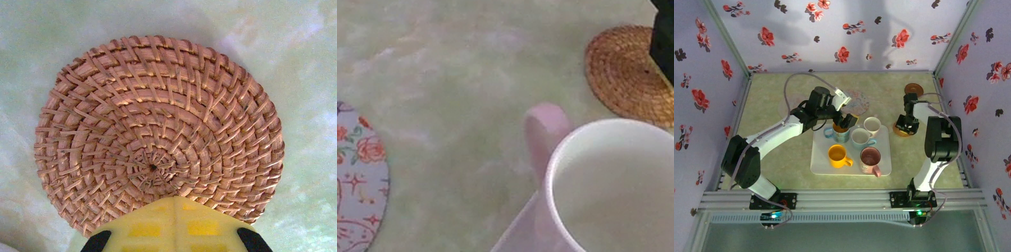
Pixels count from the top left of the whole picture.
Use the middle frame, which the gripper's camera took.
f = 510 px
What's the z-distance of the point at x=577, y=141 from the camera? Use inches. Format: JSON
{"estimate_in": 9.5}
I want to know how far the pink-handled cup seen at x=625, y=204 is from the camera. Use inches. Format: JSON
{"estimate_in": 11.4}
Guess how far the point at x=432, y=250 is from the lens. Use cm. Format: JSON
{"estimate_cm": 31.0}
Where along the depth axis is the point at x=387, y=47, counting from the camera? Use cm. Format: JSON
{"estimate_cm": 39.8}
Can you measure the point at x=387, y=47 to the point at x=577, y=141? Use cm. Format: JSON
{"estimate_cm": 21.2}
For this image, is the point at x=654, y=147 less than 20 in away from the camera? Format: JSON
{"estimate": true}
